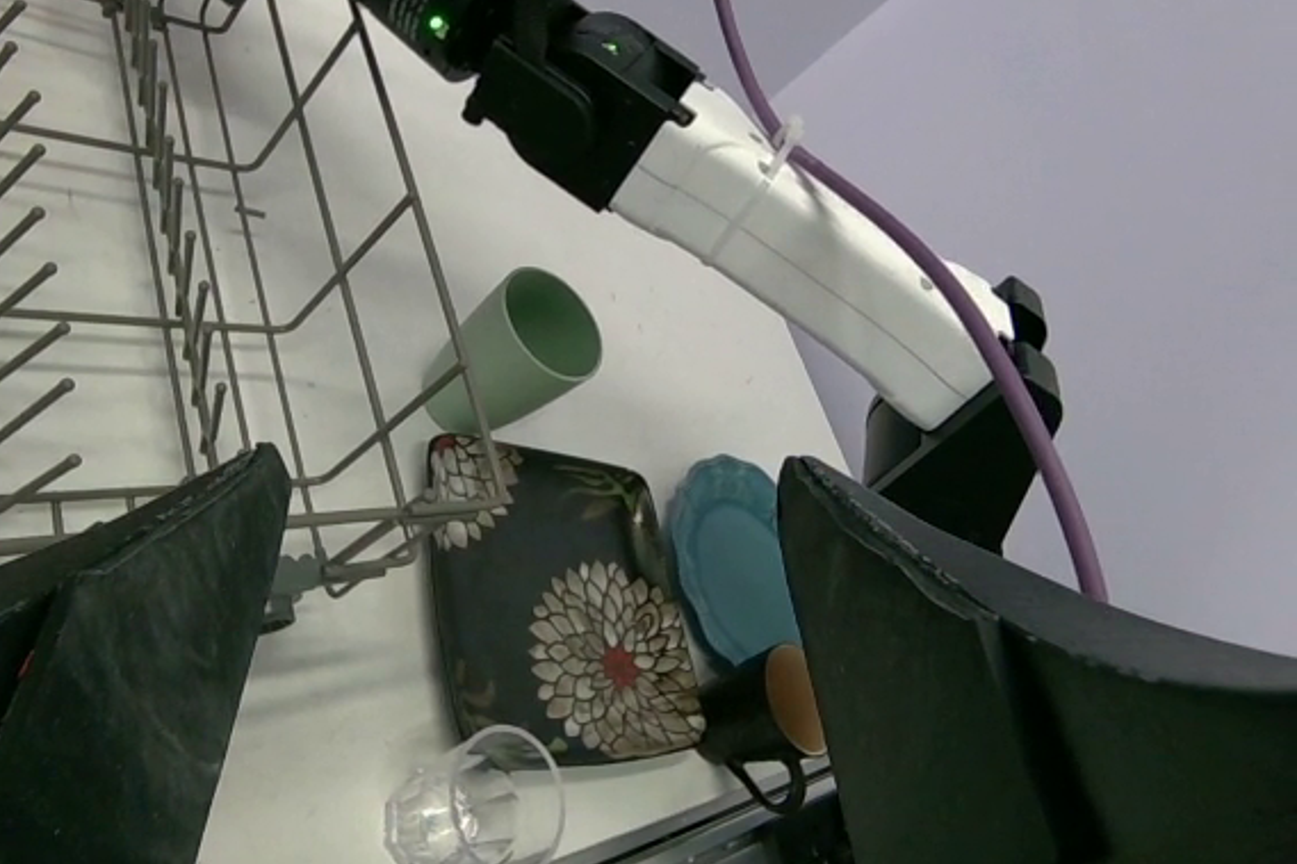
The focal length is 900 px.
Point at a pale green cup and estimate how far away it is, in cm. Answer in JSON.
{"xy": [555, 324], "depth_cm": 57.1}
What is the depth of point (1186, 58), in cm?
77.4
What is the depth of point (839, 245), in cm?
37.7
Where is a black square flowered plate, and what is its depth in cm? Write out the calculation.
Position in the image: (559, 621)
Opposite edges: (527, 449), (585, 763)
Apparent span = sqrt((585 - 527)**2 + (763 - 449)**2) = 319 px
Physical span ~ 19.2 cm
Depth = focal length * physical span / apparent span = 900 * 19.2 / 319 = 54.2 cm
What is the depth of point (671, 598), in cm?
61.1
